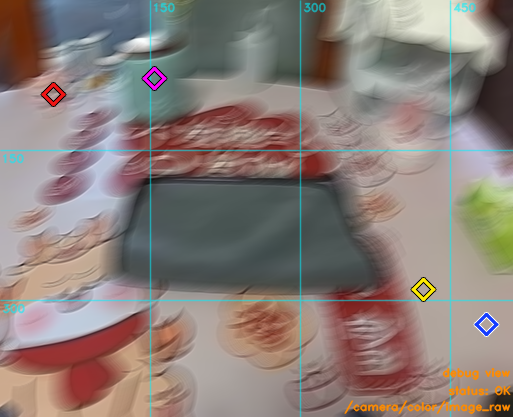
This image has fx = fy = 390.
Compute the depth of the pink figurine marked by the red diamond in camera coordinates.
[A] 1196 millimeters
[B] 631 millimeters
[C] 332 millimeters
[B]
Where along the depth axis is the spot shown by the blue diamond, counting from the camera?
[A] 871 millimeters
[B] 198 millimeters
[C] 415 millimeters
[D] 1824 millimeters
[C]
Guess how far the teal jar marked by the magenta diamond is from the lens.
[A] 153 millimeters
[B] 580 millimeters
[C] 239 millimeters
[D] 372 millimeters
[B]
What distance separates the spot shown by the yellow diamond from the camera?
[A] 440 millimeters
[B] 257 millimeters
[A]
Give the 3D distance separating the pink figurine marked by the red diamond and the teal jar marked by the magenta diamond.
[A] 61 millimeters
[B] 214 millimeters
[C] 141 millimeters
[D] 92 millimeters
[B]
